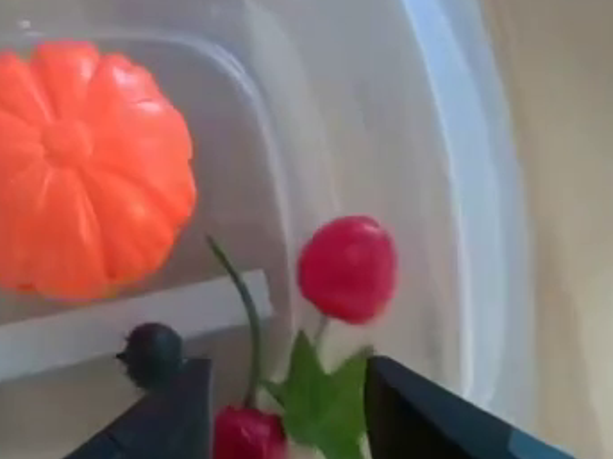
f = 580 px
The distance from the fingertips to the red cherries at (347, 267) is 5.1 centimeters.
